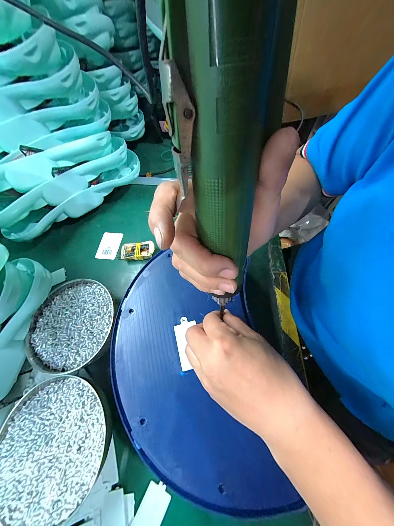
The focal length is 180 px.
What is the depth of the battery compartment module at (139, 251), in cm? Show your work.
Opposite edges: (120, 253), (154, 249)
True size ≈ 7.6 cm
Size in the image = √((154 − 120)² + (253 − 249)²) = 34 px
Depth = focal length × true size ÷ size in the image = 180 × 7.6 ÷ 34 = 40.2 cm
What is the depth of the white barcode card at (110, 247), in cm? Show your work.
Opposite edges: (114, 232), (104, 259)
True size ≈ 6.7 cm
Size in the image = √((114 − 104)² + (259 − 232)²) = 29 px
Depth = focal length × true size ÷ size in the image = 180 × 6.7 ÷ 29 = 41.6 cm
